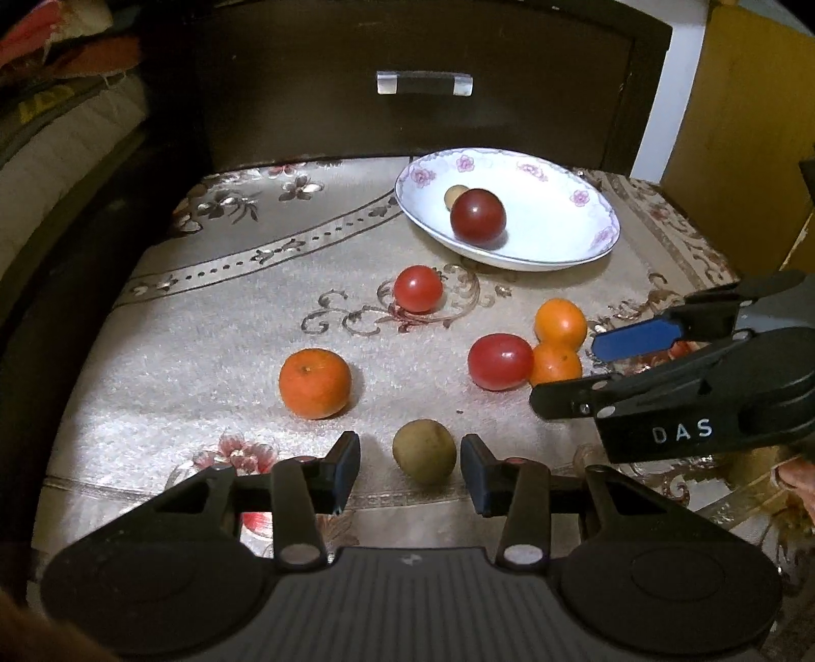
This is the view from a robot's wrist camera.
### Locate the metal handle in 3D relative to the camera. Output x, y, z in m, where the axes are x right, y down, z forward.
(-0.019, -0.243, 0.276)

